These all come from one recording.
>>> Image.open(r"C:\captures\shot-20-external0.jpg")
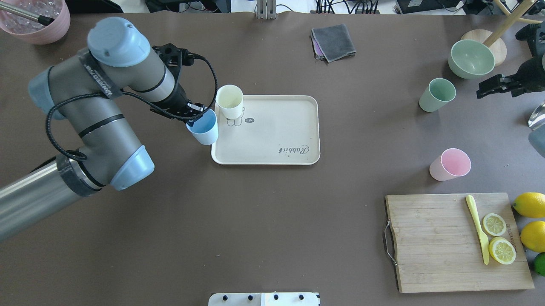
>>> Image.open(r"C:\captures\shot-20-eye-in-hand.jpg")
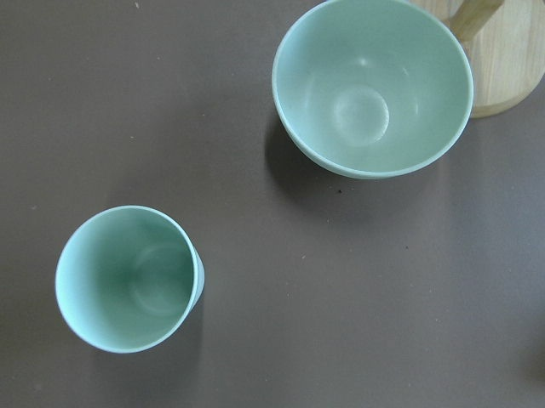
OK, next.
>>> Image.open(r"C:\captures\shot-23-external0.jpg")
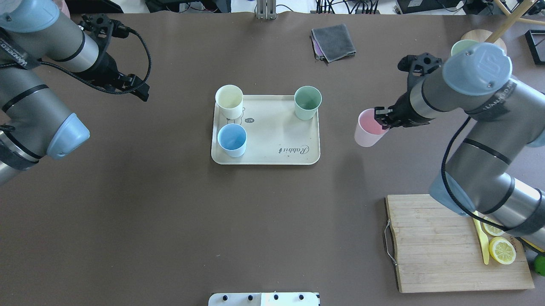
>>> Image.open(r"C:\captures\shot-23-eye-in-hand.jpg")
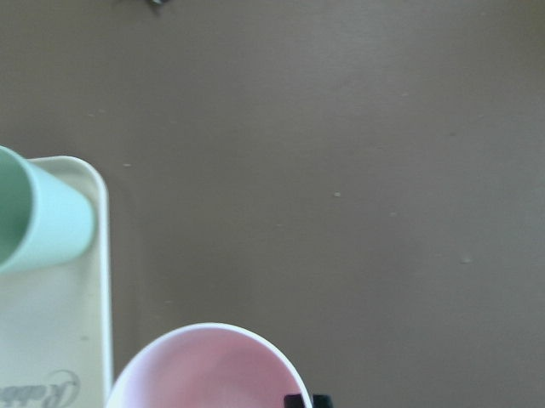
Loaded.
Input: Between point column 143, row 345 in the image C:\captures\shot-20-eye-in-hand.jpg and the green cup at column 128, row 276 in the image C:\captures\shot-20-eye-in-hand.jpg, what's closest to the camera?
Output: point column 143, row 345 in the image C:\captures\shot-20-eye-in-hand.jpg
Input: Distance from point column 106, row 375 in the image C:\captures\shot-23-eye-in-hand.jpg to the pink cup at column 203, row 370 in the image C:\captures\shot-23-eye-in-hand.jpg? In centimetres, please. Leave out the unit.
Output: 11.3
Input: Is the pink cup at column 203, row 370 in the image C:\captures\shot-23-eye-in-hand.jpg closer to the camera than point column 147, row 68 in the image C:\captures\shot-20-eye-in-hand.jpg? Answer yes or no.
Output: yes
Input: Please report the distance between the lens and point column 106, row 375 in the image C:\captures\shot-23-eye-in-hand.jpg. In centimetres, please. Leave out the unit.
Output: 27.3
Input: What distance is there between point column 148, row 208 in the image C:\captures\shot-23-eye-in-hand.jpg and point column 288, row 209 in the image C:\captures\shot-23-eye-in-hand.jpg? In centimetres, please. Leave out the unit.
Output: 10.3
